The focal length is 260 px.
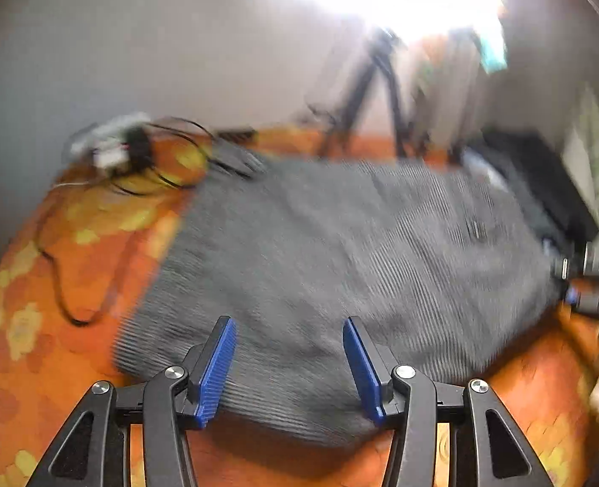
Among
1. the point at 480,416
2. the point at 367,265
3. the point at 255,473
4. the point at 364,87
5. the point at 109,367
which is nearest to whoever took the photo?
the point at 480,416

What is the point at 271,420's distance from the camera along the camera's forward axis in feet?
0.324

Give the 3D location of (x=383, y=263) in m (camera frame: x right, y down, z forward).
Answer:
(0.072, 0.017, 0.216)

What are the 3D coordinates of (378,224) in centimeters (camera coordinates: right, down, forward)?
(7.8, -1.9, 24.9)

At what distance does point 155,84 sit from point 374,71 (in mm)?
336

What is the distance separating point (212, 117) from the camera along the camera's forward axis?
39.1cm

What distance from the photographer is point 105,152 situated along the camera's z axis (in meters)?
0.281

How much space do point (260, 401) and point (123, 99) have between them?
48.2 cm

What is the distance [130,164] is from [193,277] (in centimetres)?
23.9

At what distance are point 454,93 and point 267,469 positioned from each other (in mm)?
556

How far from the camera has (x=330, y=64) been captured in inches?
13.92

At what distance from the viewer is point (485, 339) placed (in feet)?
0.511

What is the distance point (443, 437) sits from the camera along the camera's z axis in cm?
11.2

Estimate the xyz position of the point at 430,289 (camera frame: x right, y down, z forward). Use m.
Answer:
(0.111, 0.038, 0.199)

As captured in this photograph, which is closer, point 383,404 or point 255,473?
point 383,404

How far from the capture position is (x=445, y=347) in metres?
0.148

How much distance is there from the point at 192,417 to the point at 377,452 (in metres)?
0.126

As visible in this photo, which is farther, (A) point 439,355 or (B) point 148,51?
(B) point 148,51

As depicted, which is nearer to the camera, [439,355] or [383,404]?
[383,404]

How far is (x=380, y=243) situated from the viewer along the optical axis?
0.759 ft

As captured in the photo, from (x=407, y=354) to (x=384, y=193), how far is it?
0.186 m

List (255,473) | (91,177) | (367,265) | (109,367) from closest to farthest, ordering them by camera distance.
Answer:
(255,473)
(109,367)
(367,265)
(91,177)

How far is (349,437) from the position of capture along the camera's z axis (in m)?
0.099
